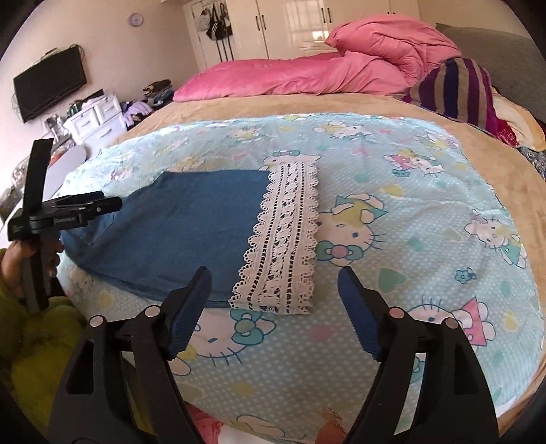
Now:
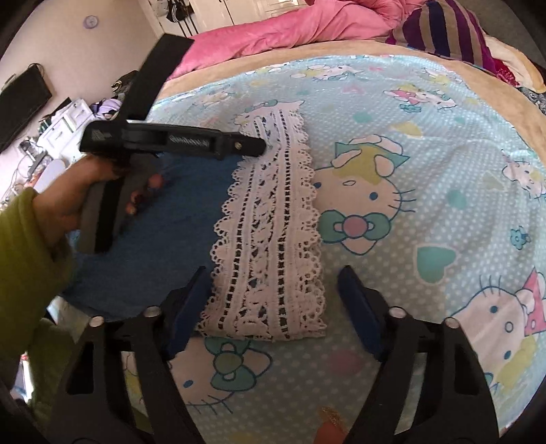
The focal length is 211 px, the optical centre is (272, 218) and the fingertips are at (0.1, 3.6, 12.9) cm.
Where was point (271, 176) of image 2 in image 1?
[289, 213]
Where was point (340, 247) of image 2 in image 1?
[328, 263]
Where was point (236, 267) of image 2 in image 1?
[261, 266]
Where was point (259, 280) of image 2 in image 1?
[275, 275]
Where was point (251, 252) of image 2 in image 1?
[271, 259]
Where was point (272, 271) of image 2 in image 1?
[285, 269]
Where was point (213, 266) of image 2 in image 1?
[244, 264]
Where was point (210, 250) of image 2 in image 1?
[243, 254]
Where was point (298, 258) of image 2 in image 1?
[301, 265]
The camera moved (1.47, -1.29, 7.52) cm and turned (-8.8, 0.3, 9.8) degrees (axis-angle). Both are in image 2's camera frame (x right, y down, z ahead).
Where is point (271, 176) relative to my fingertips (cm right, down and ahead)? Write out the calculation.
Match in image 1: (289, 213)
Lens distortion: small
Without the rotation = (289, 213) rotated by (8.8, -0.3, -9.8) degrees = (284, 178)
Shift in x = 284 - 271 = 13 px
Pixels from centre = 284 - 272 = 12 px
Depth = (focal length * move right - pixels from centre * move ahead) / shift = (211 * 1.47 - 12 * 7.52) / 13 = (310.17 - 90.24) / 13 = 219.93 / 13 = 16.9 cm
Right of the camera = (x - centre x) * depth / focal length = (271 - 272) * 16.9 / 211 = -0.1 cm
Down from the camera = (y - centre y) * depth / focal length = (176 - 218) * 16.9 / 211 = -3.4 cm
Offset = (right, down, depth) - fingertips = (-0.1, -3.4, 16.9) - (0.1, 3.6, 12.9) = (-0.2, -7.0, 4.0) cm
Between the fingers? no
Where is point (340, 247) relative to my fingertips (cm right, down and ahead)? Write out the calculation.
Match in image 1: (328, 263)
Lens distortion: too large to triangulate
Depth: about 12.1 cm
Right of the camera: about 4.1 cm
Down from the camera: about 1.7 cm
Offset = (right, down, depth) - fingertips = (4.1, 1.7, 12.1) - (0.1, 3.6, 12.9) = (4.0, -1.9, -0.8) cm
Between the fingers? no
